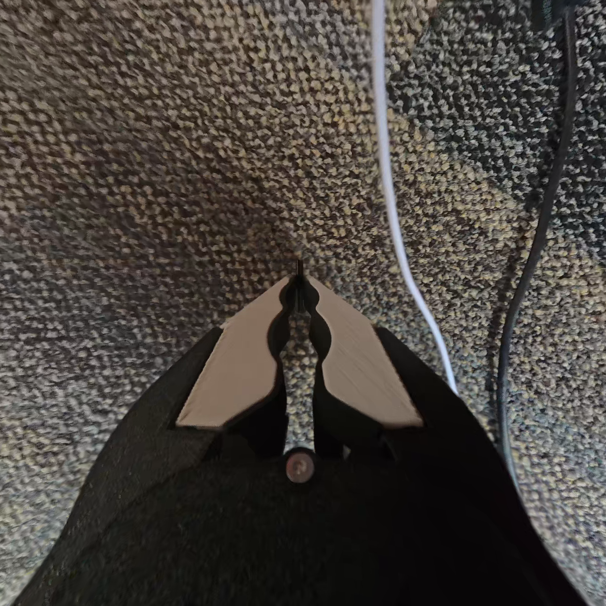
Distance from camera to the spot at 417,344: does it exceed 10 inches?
no
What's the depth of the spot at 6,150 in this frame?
roughly 5.9 inches
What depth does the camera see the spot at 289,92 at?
roughly 6.0 inches
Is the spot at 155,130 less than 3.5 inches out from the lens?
no
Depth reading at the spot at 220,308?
roughly 6.3 inches
